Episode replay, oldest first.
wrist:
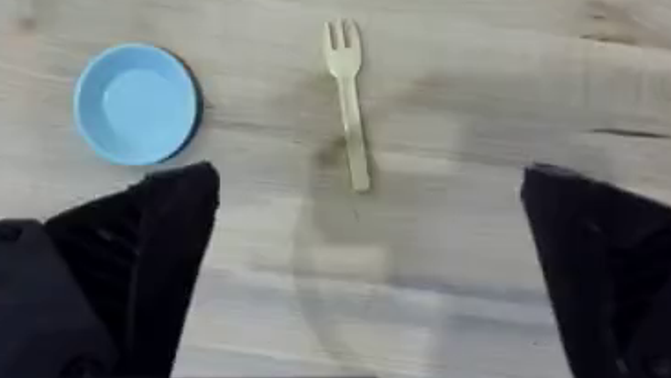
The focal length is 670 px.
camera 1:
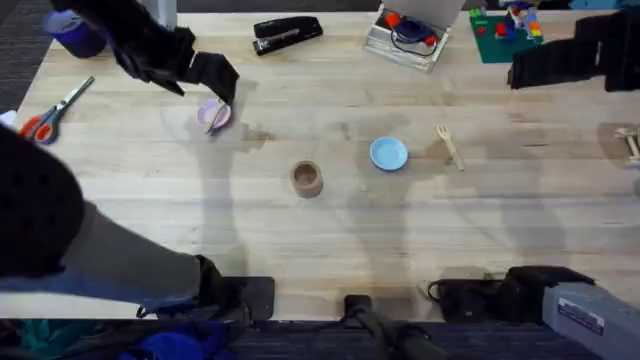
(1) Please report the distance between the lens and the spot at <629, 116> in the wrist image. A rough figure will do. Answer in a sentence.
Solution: The distance from the camera to the spot at <629, 116> in the wrist image is 43 cm.
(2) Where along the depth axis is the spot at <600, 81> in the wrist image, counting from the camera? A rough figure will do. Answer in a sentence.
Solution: The distance between the lens and the spot at <600, 81> in the wrist image is 43 cm.
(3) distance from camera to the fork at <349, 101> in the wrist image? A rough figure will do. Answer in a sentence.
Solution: Looking through the camera, the fork at <349, 101> in the wrist image is about 44 cm away.
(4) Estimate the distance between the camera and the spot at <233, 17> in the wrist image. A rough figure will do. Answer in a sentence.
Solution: The distance between the lens and the spot at <233, 17> in the wrist image is 44 cm.
